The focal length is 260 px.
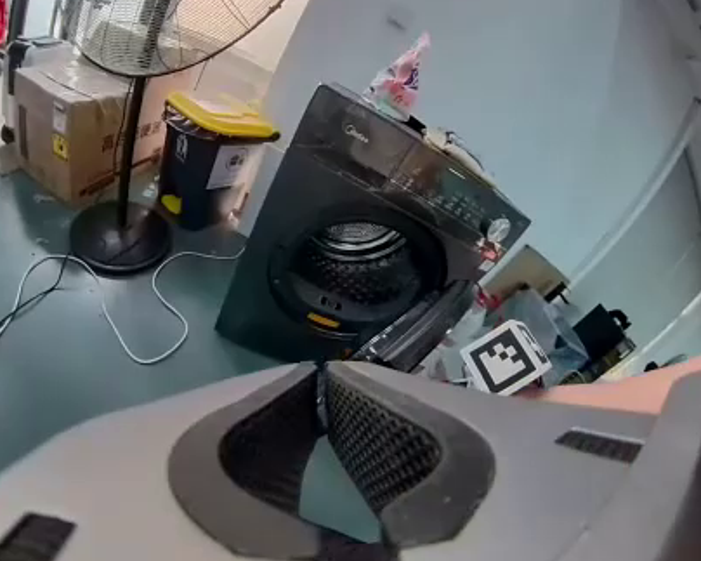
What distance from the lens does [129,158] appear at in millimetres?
609

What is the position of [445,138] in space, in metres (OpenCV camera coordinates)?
(0.231, -0.325, 0.546)

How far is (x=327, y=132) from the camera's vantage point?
42.7 cm

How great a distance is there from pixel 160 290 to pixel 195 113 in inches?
25.68

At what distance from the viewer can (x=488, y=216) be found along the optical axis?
549mm

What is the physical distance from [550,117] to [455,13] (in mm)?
696

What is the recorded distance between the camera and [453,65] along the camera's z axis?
2.864ft

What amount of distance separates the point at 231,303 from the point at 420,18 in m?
1.311

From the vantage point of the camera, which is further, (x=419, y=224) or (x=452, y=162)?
(x=419, y=224)

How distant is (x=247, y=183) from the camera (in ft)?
3.663

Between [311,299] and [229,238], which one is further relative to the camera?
[229,238]

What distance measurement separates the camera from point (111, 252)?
2.356ft

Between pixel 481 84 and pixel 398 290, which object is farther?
pixel 481 84

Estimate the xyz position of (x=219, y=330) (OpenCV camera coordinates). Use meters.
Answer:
(-0.437, 0.183, 0.825)

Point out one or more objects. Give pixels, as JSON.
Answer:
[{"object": "machine", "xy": [356, 228]}]

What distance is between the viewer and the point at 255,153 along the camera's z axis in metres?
0.994

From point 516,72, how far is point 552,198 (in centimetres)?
75.3

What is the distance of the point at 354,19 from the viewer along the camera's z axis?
74.4 centimetres
